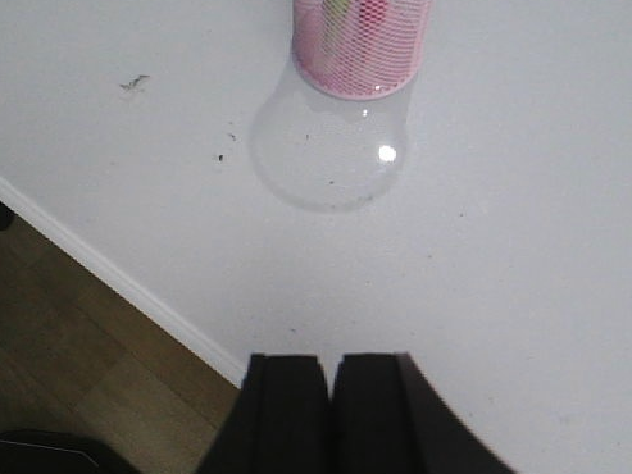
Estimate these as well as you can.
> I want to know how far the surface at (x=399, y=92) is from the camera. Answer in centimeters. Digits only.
37.4
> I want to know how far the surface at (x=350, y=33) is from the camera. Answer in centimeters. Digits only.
32.6
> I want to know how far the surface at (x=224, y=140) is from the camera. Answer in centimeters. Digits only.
36.0
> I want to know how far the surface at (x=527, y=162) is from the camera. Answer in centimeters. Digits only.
35.3
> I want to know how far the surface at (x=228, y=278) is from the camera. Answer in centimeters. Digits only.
32.2
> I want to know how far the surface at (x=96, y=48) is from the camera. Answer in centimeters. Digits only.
38.8
